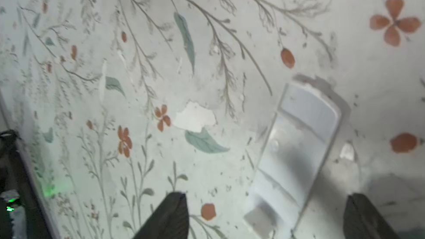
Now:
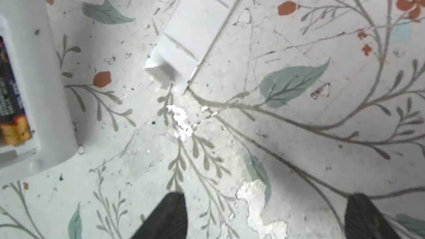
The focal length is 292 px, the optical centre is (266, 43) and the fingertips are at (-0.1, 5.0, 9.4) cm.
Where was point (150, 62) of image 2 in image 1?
[249, 199]
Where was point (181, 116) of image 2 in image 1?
out of view
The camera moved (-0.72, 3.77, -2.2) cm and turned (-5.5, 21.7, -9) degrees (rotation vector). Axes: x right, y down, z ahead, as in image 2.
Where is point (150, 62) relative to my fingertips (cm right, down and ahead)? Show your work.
In image 1: (249, 199)
Lens distortion: small
Corrected for the turn = (249, 199) rotated by (5.5, -21.7, 9) degrees = (109, 166)
Disparity in y = 166 - 62 = 104 px
Pixels from centre = 166 - 43 = 123 px
Depth = (focal length * move down - pixels from centre * move ahead) / disparity = (292 * 3.77 - 123 * (-2.2)) / 104 = (1100.84 - (-270.6)) / 104 = 1371.44 / 104 = 13.2 cm
Right of the camera = (x - centre x) * depth / focal length = (150 - 266) * 13.2 / 292 = -5.2 cm
Down from the camera = (y - centre y) * depth / focal length = (62 - 43) * 13.2 / 292 = 0.9 cm
From the fingertips = (right, down, depth) - fingertips = (-5.2, 0.9, 13.2) - (-0.1, 5.0, 9.4) = (-5.1, -4.1, 3.8) cm
If I closed now, would that point be between the fingertips? no
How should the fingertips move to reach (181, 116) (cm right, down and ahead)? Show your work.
In image 1: out of view, so can't triangulate
Depth ~ 13.7 cm
Right of the camera ~ -4.0 cm
Down from the camera ~ 3.2 cm
From the fingertips = (right, down, depth) - fingertips = (-4.0, 3.2, 13.7) - (-0.1, 5.0, 9.4) = (-3.9, -1.8, 4.3) cm
If I closed now, would that point be between the fingertips? no
